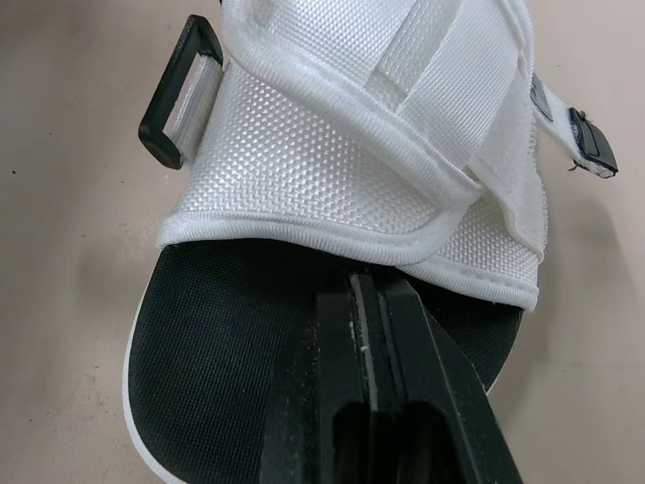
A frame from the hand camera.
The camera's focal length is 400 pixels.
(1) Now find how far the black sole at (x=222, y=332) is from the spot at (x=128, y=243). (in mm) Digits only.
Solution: 78
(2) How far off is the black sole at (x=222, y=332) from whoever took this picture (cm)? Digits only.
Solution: 9.2
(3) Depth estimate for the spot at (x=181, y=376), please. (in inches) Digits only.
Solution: 3.4
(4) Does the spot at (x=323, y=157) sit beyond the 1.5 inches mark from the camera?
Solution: Yes.
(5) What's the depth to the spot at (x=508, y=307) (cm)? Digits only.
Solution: 10.9
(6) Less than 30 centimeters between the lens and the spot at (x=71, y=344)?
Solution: Yes.
